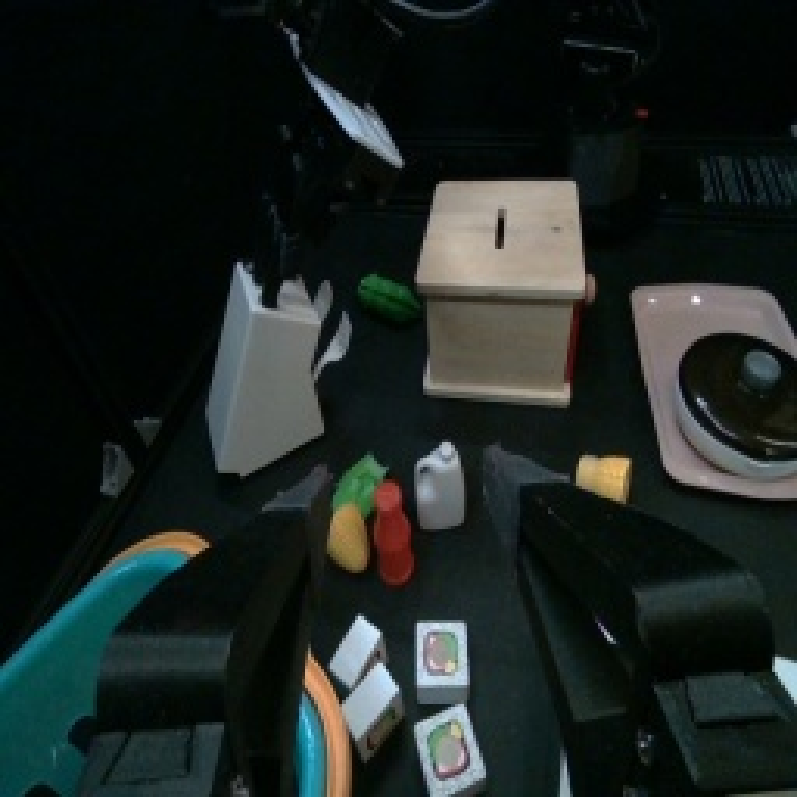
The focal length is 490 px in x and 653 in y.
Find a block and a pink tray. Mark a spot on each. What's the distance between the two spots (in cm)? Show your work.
Block: at (449, 754), depth ≈ 25.6 cm
Pink tray: at (667, 319), depth ≈ 43.2 cm
Offset in the image plane ≈ 28.9 cm
Depth offset = 43.2 - 25.6 = 17.6 cm
Straight-line distance = sqrt(offset in the image plane^2 + depth offset^2) = sqrt(28.9^2 + 17.6^2) = 33.8 cm
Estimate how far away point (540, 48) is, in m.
0.580
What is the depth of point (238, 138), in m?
0.512
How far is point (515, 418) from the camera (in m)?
0.396
